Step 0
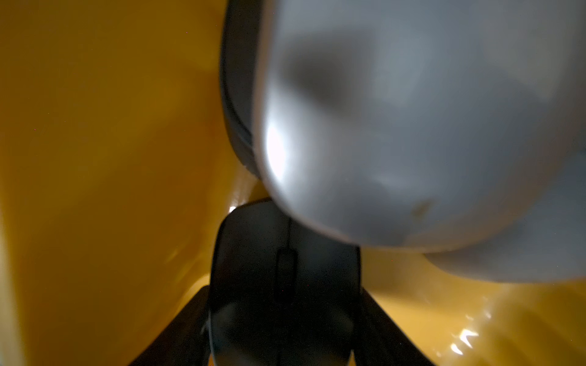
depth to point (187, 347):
6.8 cm.
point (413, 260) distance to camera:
9.5 cm.
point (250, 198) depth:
9.1 cm.
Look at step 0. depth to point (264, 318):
7.5 cm.
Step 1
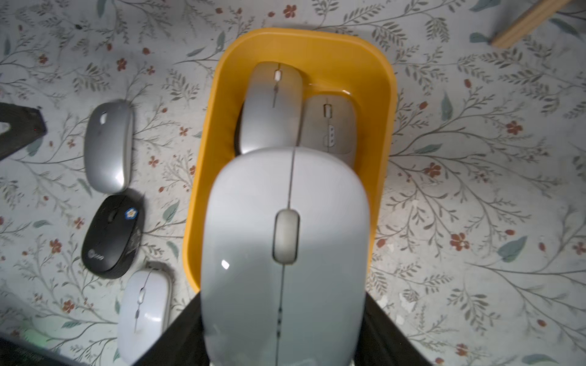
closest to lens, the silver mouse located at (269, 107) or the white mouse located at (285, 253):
The white mouse.
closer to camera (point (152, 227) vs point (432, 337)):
Point (432, 337).
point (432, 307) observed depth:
22.4 cm.
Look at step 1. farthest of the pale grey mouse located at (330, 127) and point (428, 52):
Point (428, 52).
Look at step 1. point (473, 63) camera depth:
23.2 cm.
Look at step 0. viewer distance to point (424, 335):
10.8 cm.
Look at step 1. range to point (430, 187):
22.9 cm.
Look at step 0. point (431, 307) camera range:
10.2 cm.
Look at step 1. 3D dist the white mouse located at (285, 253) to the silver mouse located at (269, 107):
15.9 cm.
